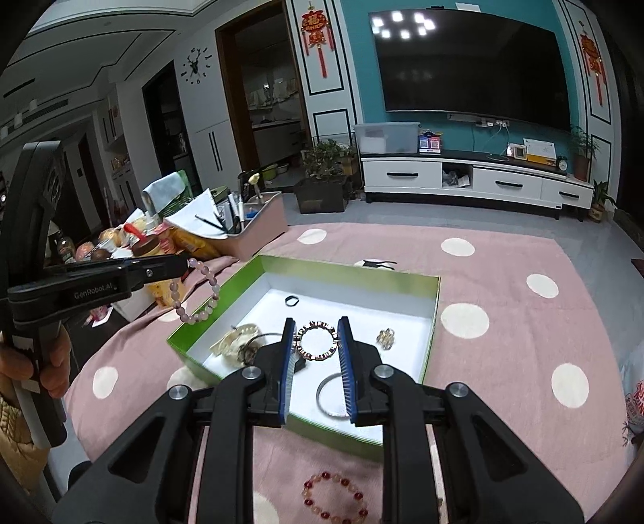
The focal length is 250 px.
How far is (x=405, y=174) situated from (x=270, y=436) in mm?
1772

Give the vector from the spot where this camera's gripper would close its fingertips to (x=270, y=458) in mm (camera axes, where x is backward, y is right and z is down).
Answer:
(-55, -48, 157)

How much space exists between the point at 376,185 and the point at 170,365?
177.0cm

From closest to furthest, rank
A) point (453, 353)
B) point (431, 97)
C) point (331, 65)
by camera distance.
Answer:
point (453, 353), point (431, 97), point (331, 65)

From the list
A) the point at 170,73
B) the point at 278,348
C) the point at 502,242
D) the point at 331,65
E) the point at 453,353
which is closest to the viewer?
the point at 278,348

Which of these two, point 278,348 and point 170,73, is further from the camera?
point 170,73

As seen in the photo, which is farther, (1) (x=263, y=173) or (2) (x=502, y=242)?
(1) (x=263, y=173)

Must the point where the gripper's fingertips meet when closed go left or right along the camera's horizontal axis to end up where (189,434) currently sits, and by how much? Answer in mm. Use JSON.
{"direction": "left", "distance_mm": 38}

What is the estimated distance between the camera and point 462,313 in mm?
301

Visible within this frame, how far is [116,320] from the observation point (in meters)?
0.410

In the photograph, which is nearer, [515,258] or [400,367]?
[400,367]

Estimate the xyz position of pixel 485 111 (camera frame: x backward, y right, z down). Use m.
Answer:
(-1.291, 1.260, -1.136)

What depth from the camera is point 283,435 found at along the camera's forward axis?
0.679 ft

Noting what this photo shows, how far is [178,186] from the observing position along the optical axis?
619 mm

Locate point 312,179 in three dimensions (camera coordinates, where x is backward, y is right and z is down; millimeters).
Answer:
(-1927, -46, -658)

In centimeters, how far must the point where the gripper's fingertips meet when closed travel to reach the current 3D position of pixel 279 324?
23.4

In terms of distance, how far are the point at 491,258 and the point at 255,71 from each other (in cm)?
448.9

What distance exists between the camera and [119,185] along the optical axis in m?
2.936

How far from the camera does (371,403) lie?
0.066m

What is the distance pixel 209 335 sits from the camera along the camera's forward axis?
307 millimetres

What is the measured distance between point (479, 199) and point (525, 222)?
15.90 inches

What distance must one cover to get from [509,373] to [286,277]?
0.345 metres

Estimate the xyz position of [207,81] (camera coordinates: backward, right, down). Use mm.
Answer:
(-2006, -1235, -2003)

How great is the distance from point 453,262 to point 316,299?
0.256 meters

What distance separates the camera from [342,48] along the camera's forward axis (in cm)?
146.1

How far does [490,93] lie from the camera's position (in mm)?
1186

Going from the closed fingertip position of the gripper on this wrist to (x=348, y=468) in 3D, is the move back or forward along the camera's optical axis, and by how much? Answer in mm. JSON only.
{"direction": "forward", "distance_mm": 38}
